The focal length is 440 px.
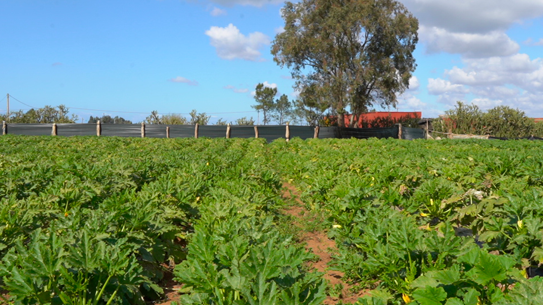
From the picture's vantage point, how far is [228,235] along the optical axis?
3.81 meters

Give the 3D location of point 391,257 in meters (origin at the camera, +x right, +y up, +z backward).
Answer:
(0.96, -0.83, -3.54)

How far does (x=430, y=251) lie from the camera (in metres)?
3.47

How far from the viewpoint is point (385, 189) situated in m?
7.18

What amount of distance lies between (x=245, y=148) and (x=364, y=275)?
54.7ft

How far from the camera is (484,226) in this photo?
414cm

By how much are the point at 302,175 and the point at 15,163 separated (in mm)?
6200

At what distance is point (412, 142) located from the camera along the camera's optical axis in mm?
20942

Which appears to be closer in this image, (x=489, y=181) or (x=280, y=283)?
(x=280, y=283)

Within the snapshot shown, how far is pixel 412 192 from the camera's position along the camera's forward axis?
7318 millimetres

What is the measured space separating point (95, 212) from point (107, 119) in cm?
6978

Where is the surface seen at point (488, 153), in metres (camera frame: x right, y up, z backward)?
(5.45, -0.03, -11.21)

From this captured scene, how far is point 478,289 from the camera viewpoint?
3.00 m

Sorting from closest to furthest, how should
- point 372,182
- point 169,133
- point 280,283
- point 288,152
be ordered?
point 280,283, point 372,182, point 288,152, point 169,133

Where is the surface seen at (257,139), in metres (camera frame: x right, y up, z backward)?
(-0.94, 0.88, -29.06)

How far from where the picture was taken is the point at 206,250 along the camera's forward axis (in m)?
3.27

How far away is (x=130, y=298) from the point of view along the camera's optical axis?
11.5 ft

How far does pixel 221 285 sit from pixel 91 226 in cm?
146

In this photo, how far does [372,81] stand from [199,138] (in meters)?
26.0

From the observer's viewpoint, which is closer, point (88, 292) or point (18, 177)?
point (88, 292)

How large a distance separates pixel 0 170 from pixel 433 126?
42.5m

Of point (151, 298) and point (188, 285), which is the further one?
point (151, 298)

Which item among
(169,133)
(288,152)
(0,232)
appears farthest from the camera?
(169,133)
